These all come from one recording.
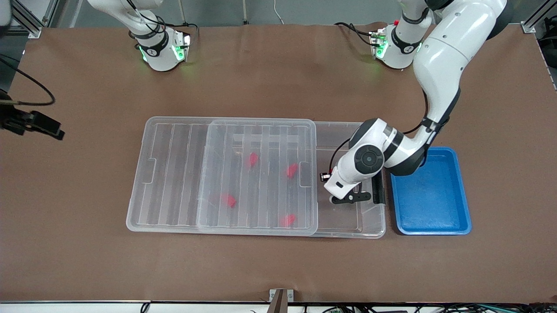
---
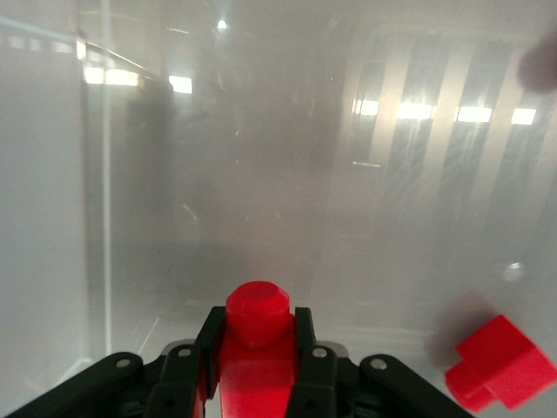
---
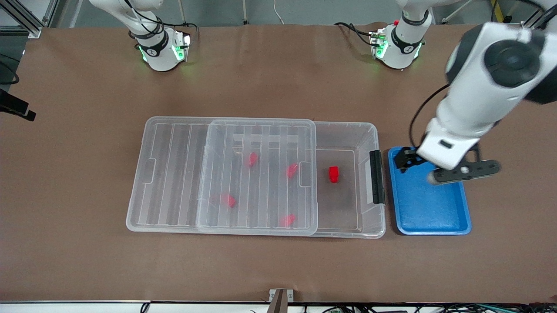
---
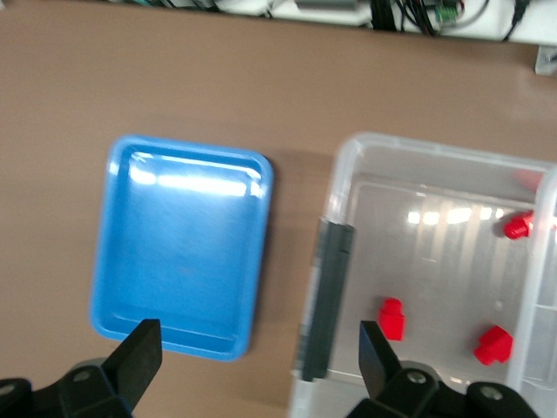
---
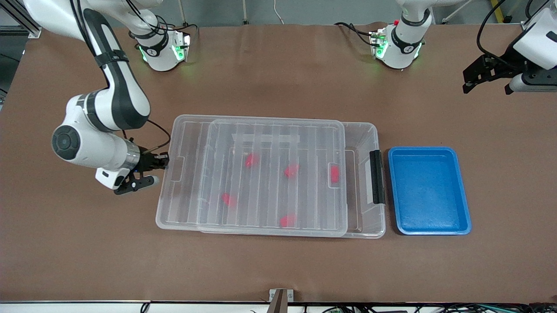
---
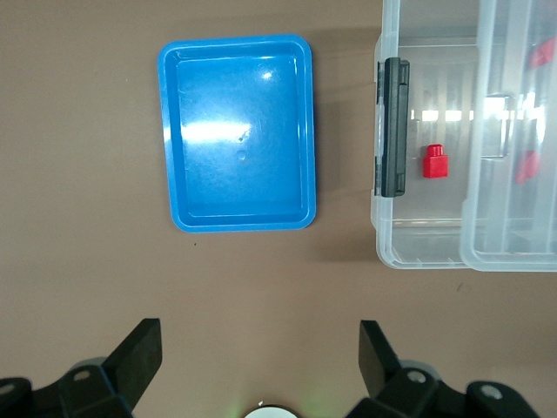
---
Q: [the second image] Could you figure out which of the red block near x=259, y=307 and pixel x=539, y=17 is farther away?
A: pixel x=539, y=17
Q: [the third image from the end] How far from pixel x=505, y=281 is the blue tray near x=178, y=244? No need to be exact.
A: roughly 52 cm
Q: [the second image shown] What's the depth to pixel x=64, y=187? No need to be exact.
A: roughly 19 cm
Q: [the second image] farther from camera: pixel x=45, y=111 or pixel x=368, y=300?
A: pixel x=368, y=300
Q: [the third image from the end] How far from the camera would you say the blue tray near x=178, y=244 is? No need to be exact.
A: roughly 56 cm
